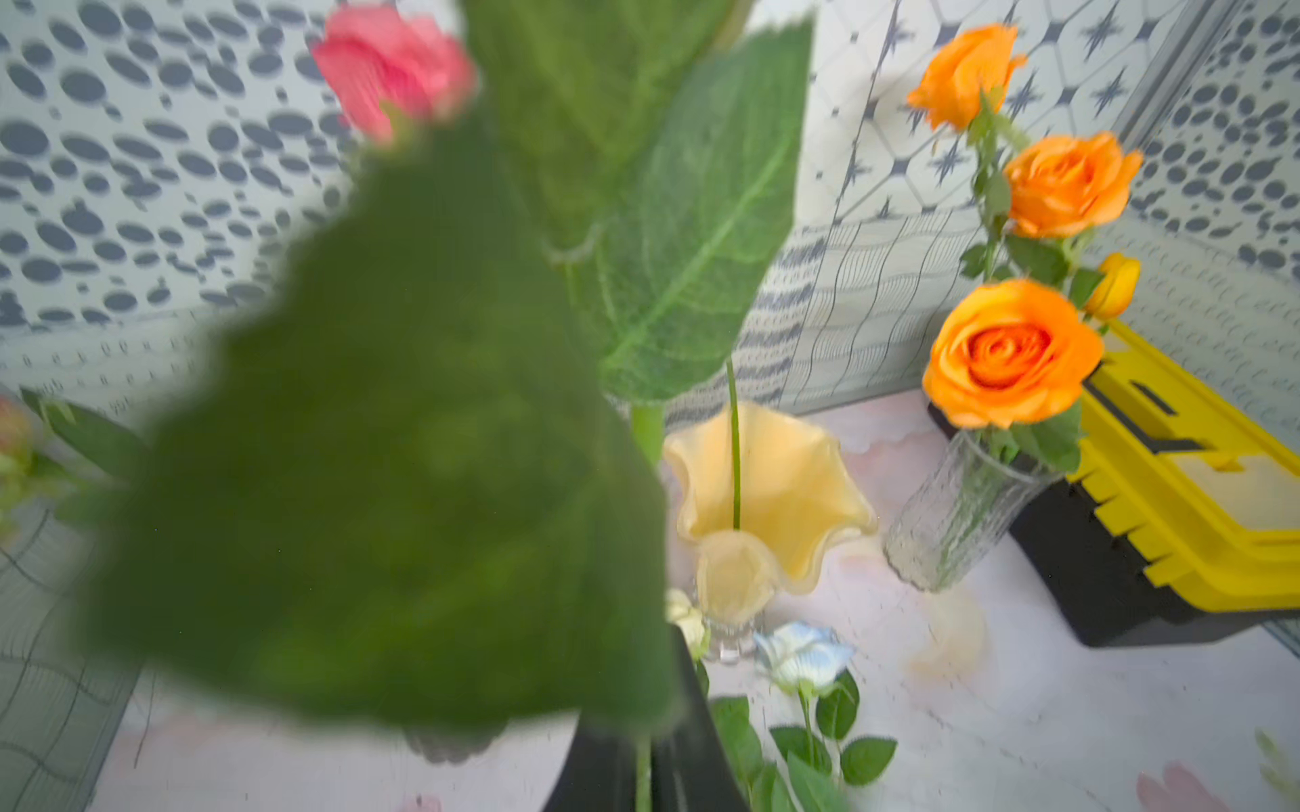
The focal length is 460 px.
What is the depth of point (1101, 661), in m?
0.459
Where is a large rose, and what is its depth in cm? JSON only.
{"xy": [1013, 356], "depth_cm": 22.8}
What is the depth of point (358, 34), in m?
0.207
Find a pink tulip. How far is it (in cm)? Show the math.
Location: (386, 57)
Opposite edges: (337, 94), (446, 34)
Apparent size = √((446 - 337)² + (94 - 34)²) = 124 px
Physical size ≈ 6.0 cm
Depth = focal length · physical size / apparent size = 460 · 6.0 / 124 = 22.3 cm
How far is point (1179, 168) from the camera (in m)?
0.544
